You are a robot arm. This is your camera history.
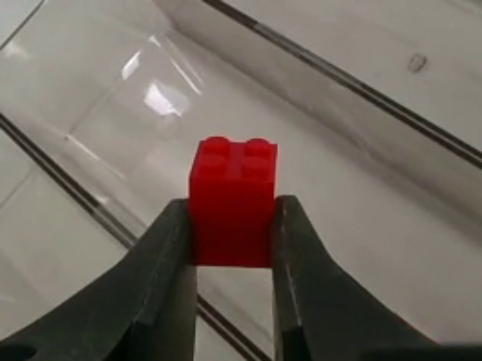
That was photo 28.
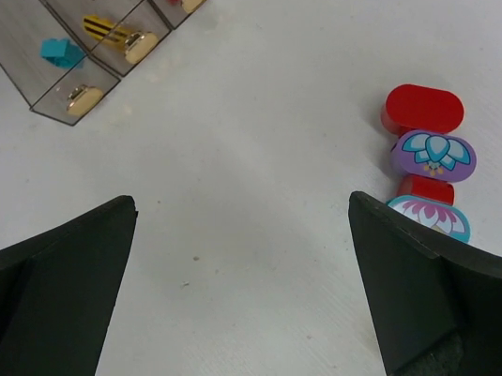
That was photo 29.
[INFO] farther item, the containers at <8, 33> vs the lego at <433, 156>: The containers.
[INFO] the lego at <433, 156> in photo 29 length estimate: 6.4 cm.
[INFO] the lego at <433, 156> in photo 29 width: 3.8 cm.
